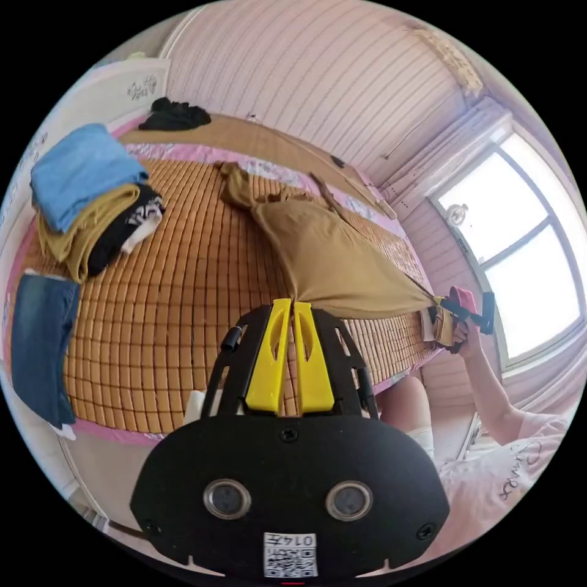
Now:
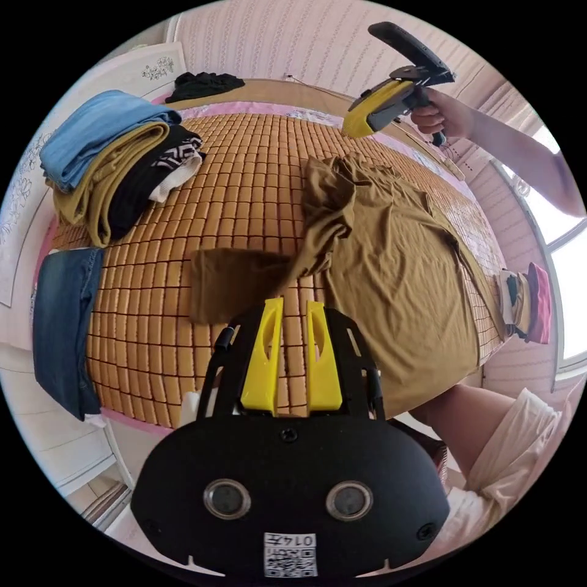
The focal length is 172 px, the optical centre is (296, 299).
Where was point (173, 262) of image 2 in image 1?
[139, 303]
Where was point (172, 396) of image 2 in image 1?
[139, 406]
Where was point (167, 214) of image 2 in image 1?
[133, 261]
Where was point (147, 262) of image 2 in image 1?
[117, 300]
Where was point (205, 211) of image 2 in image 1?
[163, 263]
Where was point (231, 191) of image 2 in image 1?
[183, 247]
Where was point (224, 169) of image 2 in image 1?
[178, 226]
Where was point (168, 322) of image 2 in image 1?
[135, 349]
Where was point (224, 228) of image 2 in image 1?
[176, 279]
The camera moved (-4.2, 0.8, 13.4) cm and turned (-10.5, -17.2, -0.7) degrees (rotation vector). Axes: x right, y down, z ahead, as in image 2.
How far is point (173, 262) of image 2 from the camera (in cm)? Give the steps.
Match in image 1: (139, 303)
Lens distortion: too large to triangulate
Depth by eye ≈ 25.8 cm
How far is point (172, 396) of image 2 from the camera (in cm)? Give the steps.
Match in image 1: (139, 406)
Lens distortion: too large to triangulate
Depth by eye ≈ 20.9 cm
